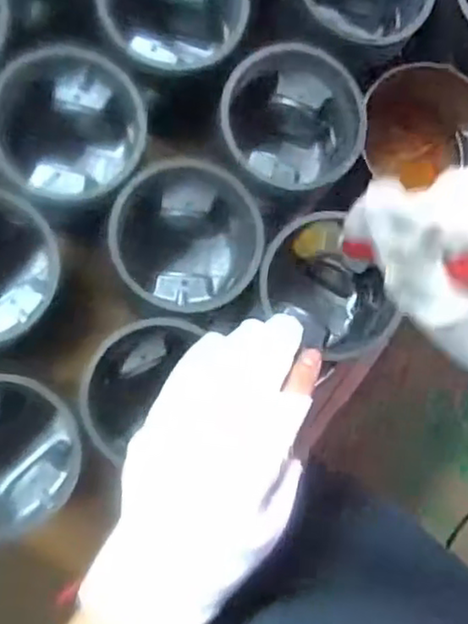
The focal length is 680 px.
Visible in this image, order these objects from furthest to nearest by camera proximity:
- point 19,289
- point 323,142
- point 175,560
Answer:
1. point 323,142
2. point 19,289
3. point 175,560

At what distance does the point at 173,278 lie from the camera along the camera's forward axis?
16.64 inches

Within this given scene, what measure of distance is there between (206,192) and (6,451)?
0.214 meters

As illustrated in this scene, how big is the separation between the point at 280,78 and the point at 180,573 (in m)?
0.308

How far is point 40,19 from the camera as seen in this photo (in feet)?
1.522

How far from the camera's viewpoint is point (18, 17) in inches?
18.01

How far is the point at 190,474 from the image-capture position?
0.368 metres

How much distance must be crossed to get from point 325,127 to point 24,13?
0.709ft

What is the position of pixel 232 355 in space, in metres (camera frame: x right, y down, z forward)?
(-0.001, 0.025, 0.389)

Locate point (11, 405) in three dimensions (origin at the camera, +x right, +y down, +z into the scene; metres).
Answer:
(-0.149, 0.063, 0.449)

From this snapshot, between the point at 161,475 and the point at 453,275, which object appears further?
the point at 161,475

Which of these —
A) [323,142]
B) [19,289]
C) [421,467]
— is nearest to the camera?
[19,289]

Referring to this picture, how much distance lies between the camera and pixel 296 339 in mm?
394

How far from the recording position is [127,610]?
1.157 feet

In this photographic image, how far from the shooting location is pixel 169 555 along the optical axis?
1.178 ft

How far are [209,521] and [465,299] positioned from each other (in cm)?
18.1

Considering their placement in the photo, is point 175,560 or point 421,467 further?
point 421,467

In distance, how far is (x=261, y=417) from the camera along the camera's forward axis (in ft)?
1.212

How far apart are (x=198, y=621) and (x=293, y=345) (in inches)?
6.23

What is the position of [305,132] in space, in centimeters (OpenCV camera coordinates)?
(5.0, -12.7, 48.6)

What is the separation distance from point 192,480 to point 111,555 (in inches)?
2.42

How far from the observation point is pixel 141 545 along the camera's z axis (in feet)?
1.193

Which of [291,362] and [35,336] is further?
[35,336]
